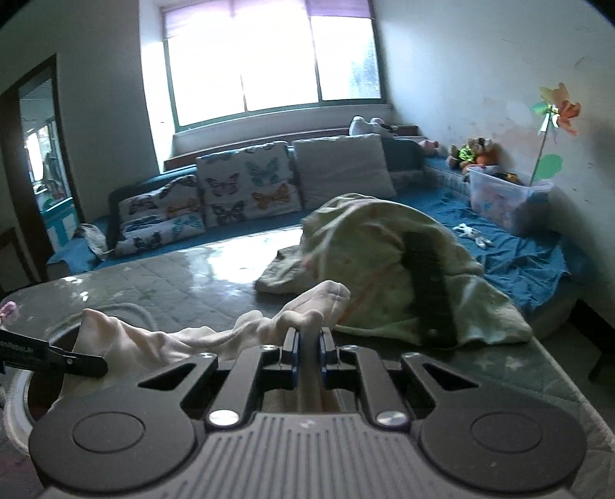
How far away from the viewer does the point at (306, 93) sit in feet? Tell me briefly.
It's roughly 7.9 ft from the lens.
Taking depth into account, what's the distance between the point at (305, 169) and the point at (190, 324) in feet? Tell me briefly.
It comes to 5.2 ft.
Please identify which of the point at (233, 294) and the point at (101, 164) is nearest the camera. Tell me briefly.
The point at (233, 294) is nearer the lens.
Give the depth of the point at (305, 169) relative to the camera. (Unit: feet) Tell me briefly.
The depth is 5.8 ft.
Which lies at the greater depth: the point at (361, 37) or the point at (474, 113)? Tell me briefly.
The point at (361, 37) sits farther back.
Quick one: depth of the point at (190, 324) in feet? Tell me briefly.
Depth: 1.2 ft.
